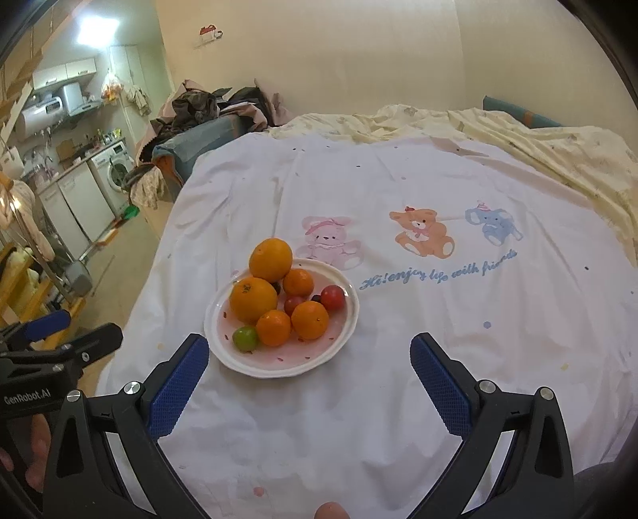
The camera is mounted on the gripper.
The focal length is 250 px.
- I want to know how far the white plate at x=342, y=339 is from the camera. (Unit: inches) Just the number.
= 10.1
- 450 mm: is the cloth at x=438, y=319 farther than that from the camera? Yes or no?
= No.
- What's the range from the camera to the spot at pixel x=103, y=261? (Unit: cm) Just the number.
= 150.5
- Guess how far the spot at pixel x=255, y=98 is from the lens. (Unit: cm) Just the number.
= 111.1
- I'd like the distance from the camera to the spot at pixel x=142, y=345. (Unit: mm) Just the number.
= 273
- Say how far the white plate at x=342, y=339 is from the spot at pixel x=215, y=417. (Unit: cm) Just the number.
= 16.6
